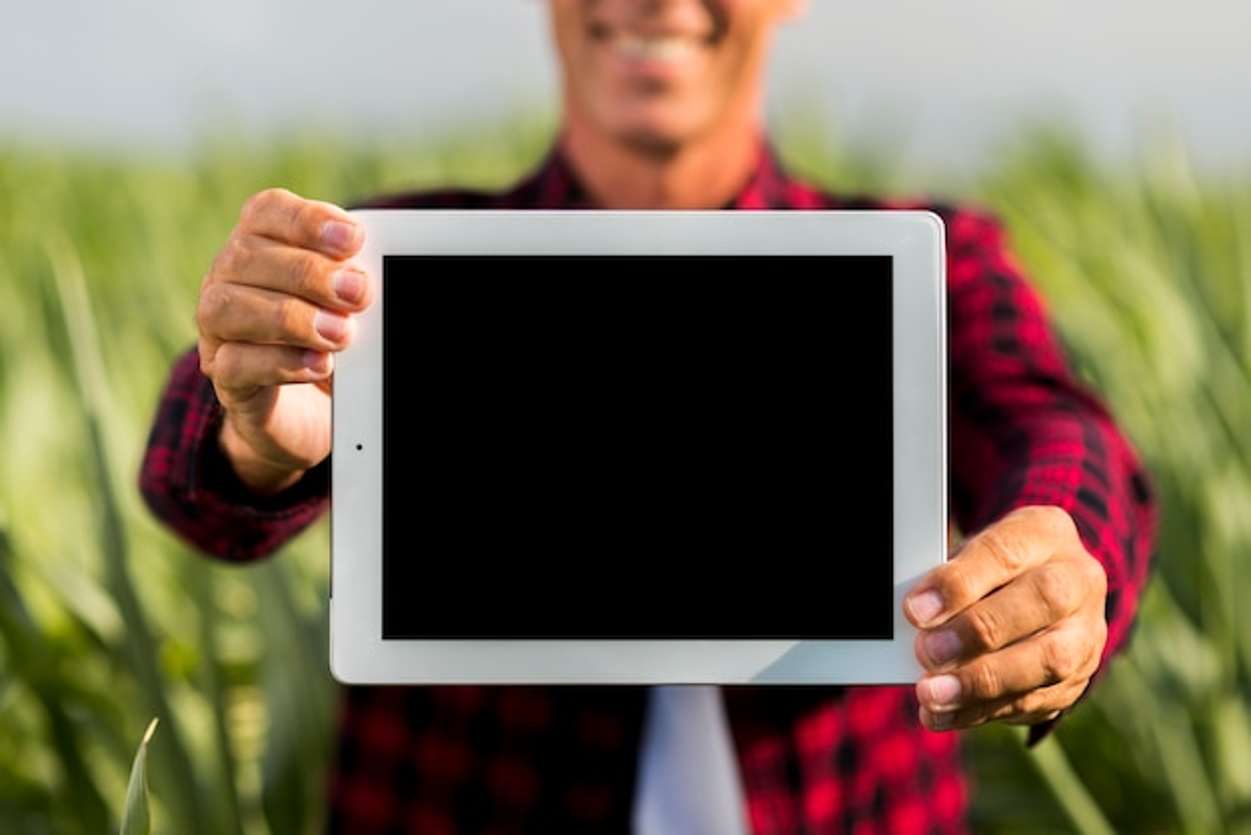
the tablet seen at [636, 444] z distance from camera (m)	1.051
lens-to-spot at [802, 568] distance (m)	1.047
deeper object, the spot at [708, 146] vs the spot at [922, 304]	spot at [708, 146]
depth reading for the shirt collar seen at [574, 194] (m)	1.408
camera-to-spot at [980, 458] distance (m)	1.287
